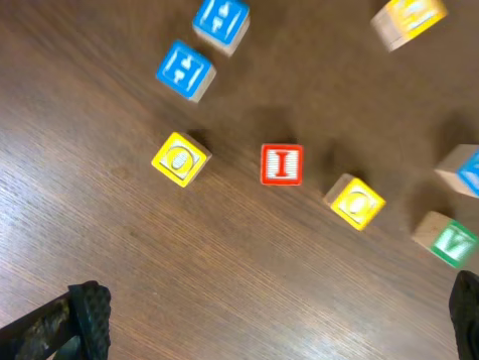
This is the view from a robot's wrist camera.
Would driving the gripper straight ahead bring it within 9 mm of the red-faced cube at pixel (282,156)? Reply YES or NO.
NO
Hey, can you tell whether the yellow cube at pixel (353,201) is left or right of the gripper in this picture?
right
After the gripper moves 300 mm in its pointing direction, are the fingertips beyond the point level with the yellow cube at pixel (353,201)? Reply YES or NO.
YES
